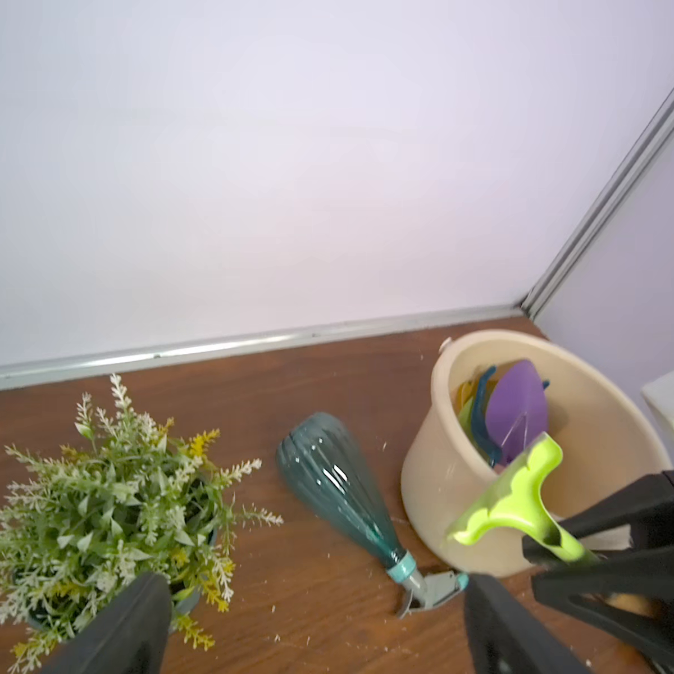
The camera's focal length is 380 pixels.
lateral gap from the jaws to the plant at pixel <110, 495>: 11.8 centimeters left.
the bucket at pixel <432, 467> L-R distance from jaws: 11.6 centimeters right.
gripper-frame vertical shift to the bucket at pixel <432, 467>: 16.1 centimeters down.
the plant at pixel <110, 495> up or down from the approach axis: Down.
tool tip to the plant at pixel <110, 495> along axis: 10.3 centimeters.
